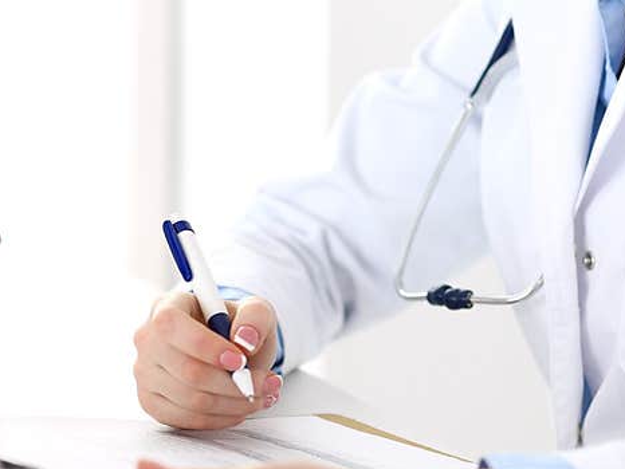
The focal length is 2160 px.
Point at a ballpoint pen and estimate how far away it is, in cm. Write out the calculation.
Position in the image: (203, 288)
Edge pixels: (171, 217), (252, 398)
Span in pixels = √((252 - 171)² + (398 - 217)²) = 198 px
Actual span ≈ 13.0 cm
Depth = focal length × actual span / span in pixels = 2160 × 13.0 / 198 = 141.8 cm
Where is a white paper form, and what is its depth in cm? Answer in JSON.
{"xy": [248, 444], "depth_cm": 132.6}
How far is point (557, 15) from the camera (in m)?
1.548
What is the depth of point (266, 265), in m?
1.625
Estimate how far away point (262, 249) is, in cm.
167.5
